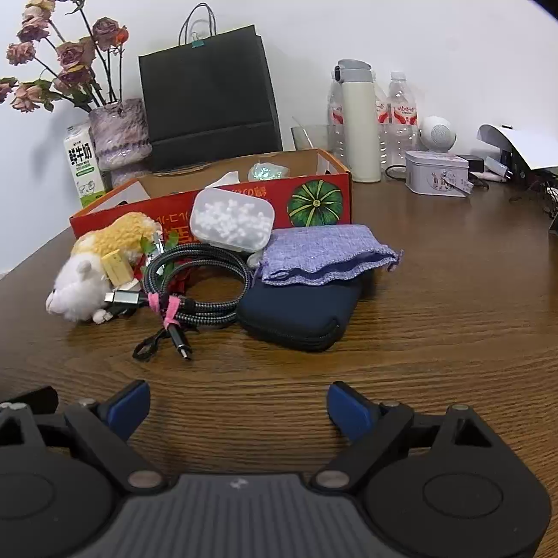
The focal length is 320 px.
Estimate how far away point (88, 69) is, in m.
0.420
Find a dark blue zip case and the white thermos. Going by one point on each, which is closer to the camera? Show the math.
Dark blue zip case: at (299, 309), depth ≈ 18.6 cm
White thermos: at (357, 122), depth ≈ 44.9 cm
Compare the depths: 18.6 < 44.9
Closer to the camera: dark blue zip case
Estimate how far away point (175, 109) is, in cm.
51.8
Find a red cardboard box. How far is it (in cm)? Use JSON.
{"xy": [320, 197], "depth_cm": 29.9}
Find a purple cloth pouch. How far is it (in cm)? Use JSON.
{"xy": [320, 253], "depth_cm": 21.0}
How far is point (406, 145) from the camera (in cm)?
53.1
